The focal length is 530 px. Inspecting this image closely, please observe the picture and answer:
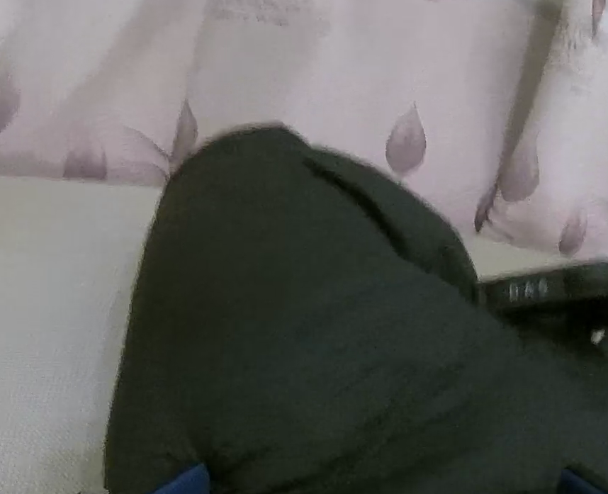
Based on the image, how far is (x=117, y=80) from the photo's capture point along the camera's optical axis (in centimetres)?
58.1

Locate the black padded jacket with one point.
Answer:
(319,364)

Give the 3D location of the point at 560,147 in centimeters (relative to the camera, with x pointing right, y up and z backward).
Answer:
(32.8, 14.2, -62.6)

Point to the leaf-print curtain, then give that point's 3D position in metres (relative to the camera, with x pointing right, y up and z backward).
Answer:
(107,45), at (-0.237, 0.245, -0.565)

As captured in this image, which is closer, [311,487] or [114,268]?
[311,487]

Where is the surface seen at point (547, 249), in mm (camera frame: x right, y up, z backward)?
(353, 6, -713)

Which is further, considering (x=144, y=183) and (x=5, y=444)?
(x=144, y=183)

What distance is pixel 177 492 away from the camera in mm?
108

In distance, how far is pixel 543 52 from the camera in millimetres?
603

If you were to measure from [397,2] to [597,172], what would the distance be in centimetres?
37.1

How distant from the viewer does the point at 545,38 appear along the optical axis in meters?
0.59

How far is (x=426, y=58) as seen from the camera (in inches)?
23.79

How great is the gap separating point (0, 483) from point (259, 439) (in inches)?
5.82

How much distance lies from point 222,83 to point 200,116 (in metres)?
0.04

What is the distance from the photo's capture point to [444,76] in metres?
0.61

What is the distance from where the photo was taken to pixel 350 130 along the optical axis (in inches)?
25.02

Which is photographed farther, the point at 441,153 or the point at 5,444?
the point at 441,153

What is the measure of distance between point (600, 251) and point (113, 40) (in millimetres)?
754

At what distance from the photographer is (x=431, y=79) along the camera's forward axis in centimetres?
61.6
